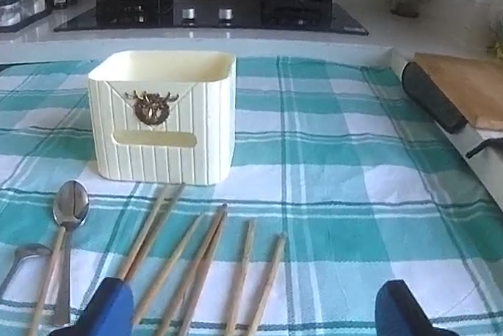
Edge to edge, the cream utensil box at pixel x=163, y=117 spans 164 millimetres.
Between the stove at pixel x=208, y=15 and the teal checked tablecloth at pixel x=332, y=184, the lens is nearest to the teal checked tablecloth.
